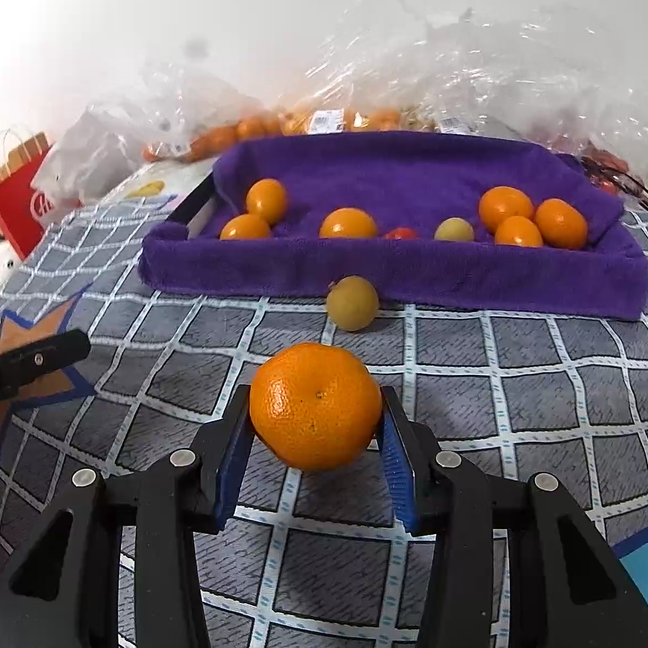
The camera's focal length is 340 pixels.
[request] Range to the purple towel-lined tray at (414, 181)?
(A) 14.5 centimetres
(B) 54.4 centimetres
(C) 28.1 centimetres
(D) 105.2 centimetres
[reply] (C)
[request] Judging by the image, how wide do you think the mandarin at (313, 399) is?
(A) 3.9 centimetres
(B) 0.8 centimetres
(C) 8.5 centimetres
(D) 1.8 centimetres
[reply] (A)
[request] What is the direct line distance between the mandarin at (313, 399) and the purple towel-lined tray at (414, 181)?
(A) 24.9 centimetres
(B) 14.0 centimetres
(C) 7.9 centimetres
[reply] (A)
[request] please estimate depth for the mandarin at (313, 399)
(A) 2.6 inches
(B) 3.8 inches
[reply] (B)
